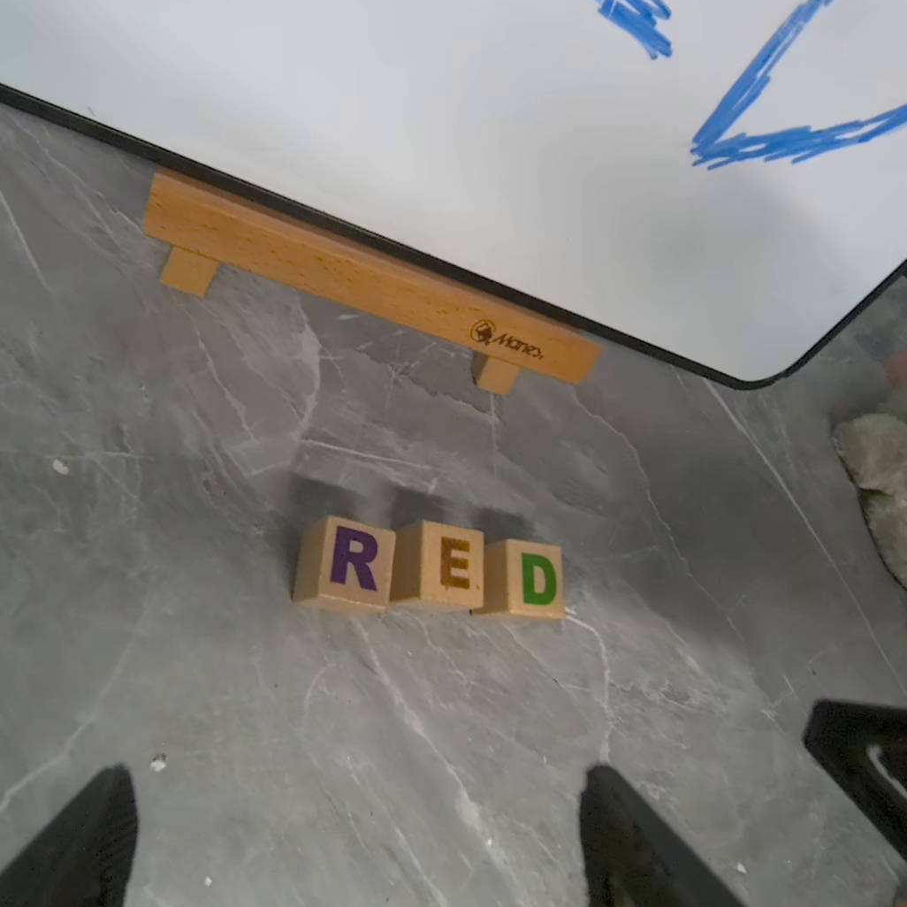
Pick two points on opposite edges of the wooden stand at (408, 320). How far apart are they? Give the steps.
True size: about 18.3 cm
Endpoints: (144, 219), (572, 383)
Size in the image = sqrt((572 - 144)^2 + (383 - 219)^2) = 458 px
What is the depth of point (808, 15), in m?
0.195
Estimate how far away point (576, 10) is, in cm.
18.8
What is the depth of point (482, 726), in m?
0.257
